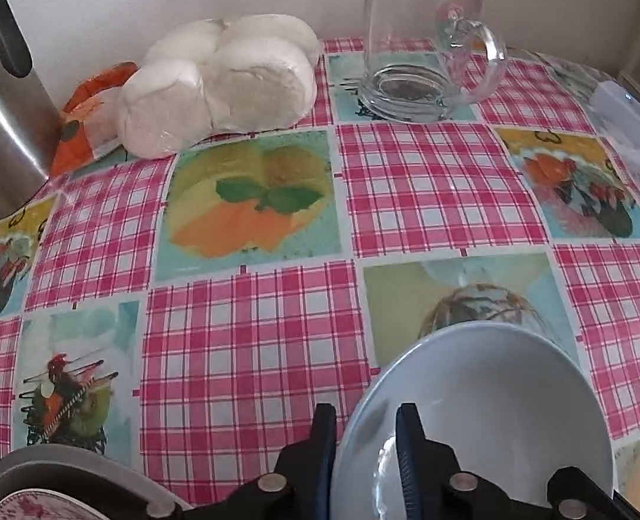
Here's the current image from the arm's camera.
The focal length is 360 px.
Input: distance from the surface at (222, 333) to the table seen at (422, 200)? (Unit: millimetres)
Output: 139
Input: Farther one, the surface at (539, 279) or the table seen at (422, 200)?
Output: table seen at (422, 200)
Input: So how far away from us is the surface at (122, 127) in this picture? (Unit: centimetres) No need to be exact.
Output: 22
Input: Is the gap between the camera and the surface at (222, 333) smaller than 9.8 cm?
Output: no
